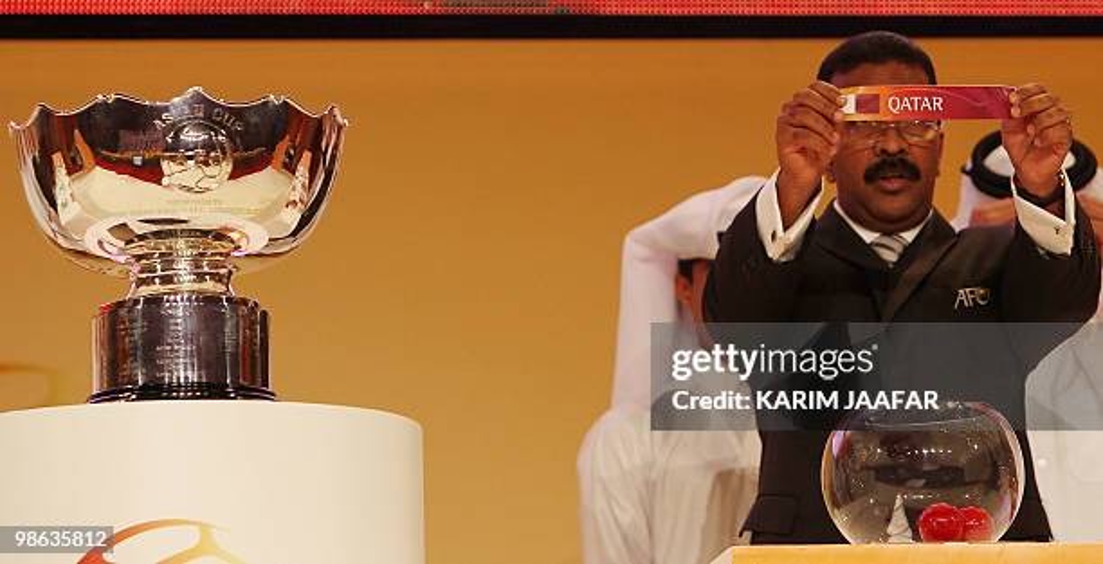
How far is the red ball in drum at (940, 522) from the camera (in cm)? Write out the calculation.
Endpoints: (916, 522), (963, 522)
True size ≈ 6.2 cm
Size in pixels = 963 − 916 = 47 px
Focal length ≈ 7430 px
Depth = focal length × true size / size in pixels = 7430 × 6.2 / 47 = 980.1 cm
